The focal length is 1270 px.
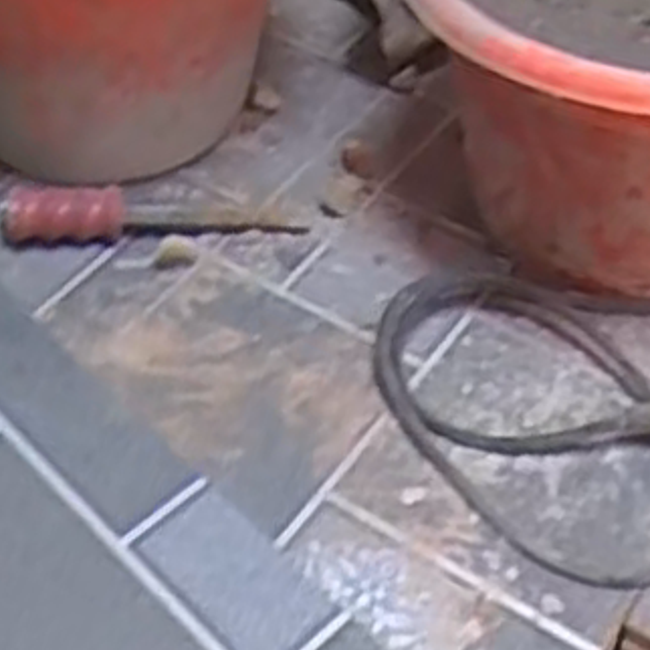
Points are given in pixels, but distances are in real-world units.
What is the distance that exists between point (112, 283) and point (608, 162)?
29.8 cm

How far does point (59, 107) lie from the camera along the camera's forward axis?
0.749m

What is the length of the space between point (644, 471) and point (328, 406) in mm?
167

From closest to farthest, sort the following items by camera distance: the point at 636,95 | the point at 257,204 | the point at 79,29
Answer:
the point at 636,95 < the point at 79,29 < the point at 257,204

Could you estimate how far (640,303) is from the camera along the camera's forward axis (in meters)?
0.726

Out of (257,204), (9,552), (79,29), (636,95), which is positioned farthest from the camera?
(257,204)

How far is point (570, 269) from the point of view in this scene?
72.9 cm

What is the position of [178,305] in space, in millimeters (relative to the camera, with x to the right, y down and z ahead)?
(-85, -12, 738)

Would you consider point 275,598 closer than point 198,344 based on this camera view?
Yes

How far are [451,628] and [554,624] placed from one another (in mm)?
47

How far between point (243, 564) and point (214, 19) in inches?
12.42

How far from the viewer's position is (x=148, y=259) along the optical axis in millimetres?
756

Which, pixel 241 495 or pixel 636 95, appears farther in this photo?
pixel 241 495

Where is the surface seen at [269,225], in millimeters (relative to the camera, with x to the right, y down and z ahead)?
(-34, -61, 775)

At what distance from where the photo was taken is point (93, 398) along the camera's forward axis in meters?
0.678

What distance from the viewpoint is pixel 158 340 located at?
71.9 centimetres

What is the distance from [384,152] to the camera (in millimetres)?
815

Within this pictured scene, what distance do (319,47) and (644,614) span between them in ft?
1.561

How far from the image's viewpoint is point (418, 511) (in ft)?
2.111

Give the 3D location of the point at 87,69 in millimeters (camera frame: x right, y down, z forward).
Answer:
(-137, -147, 724)

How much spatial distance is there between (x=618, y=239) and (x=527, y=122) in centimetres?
10.4

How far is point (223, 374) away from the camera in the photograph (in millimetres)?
705

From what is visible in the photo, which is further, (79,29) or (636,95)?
(79,29)
